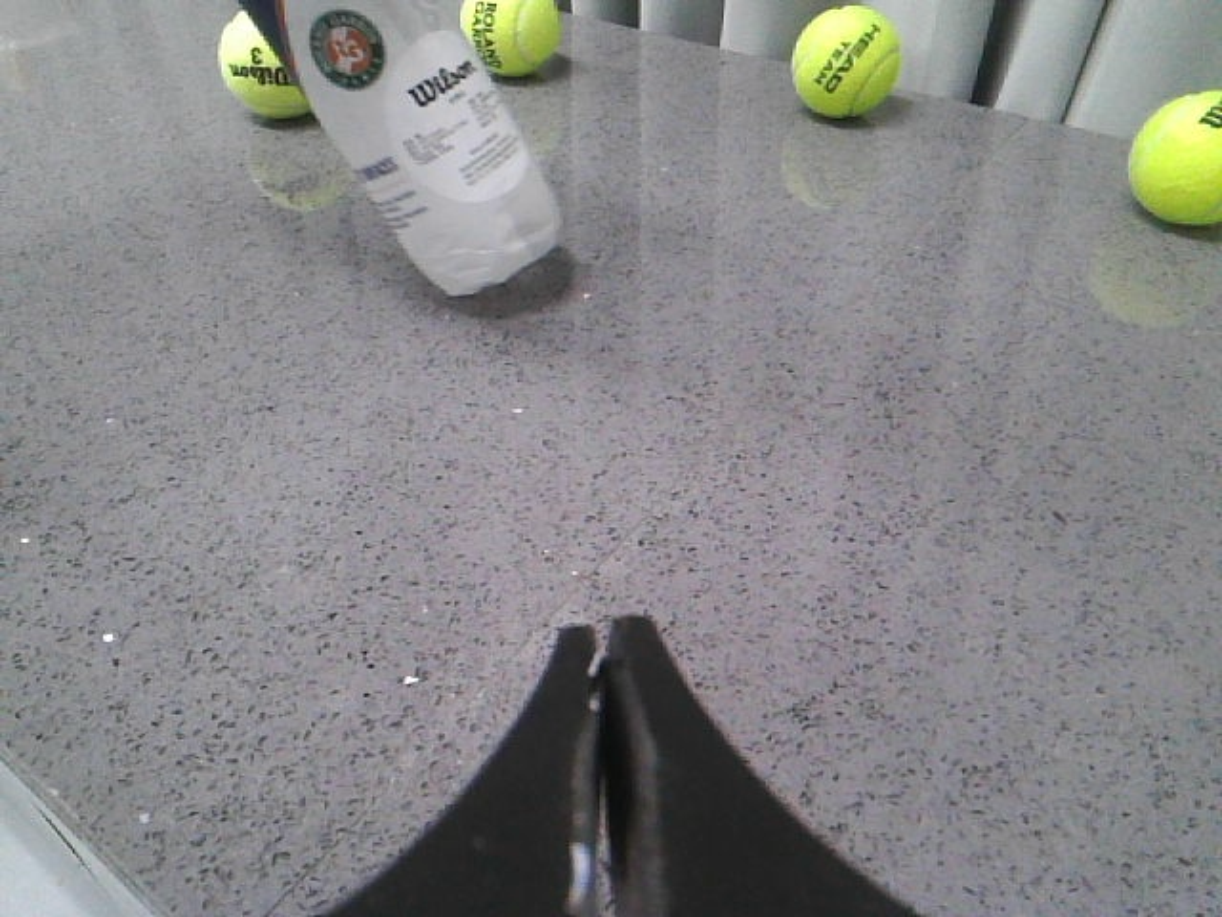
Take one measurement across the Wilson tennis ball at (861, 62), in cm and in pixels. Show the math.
True size ~ 6.6 cm
Edge pixels: (791, 62), (900, 62)
Size in pixels = 900 - 791 = 109 px
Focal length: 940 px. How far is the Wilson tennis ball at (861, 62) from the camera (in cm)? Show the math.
Distance = focal length * true size / size in pixels = 940 * 6.6 / 109 = 56.9 cm
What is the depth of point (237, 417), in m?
0.387
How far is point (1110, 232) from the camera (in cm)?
50.3
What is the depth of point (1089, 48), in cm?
58.9
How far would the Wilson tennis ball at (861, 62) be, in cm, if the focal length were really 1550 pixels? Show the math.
Distance = focal length * true size / size in pixels = 1550 * 6.6 / 109 = 93.9 cm
